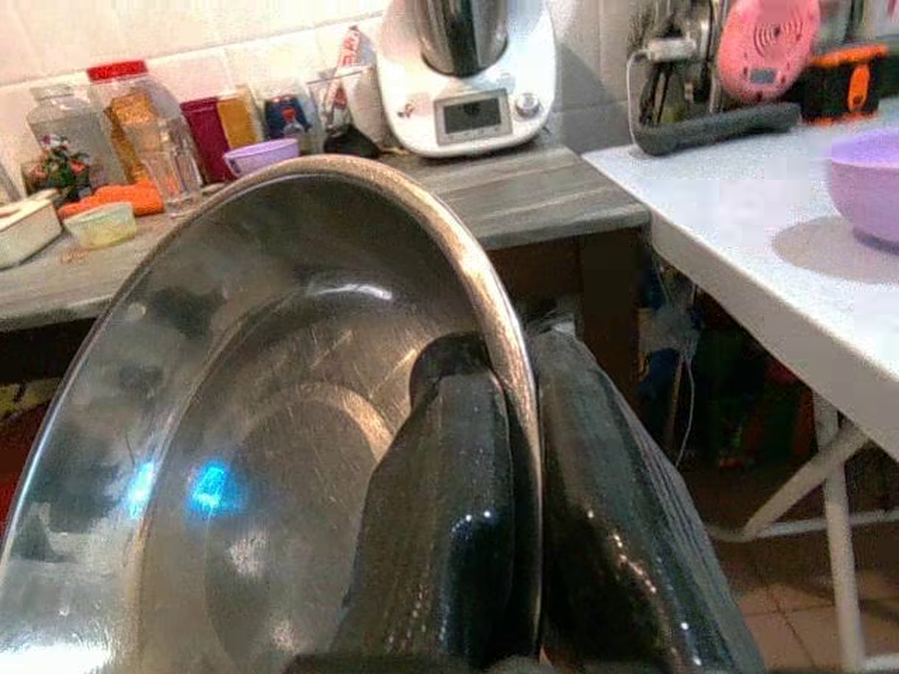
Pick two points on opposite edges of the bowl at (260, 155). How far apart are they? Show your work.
Real span ≈ 12.2 cm
Edges: (229, 165), (297, 144)
Apparent span = √((297 - 229)² + (165 - 144)²) = 71 px
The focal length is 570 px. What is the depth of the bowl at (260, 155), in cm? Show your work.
Depth = focal length × real span / apparent span = 570 × 12.2 / 71 = 97.9 cm
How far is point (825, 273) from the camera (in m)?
0.39
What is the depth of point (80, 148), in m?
1.07
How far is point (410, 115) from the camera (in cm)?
90.7
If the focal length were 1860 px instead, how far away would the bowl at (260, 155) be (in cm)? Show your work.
Depth = focal length × real span / apparent span = 1860 × 12.2 / 71 = 319.6 cm
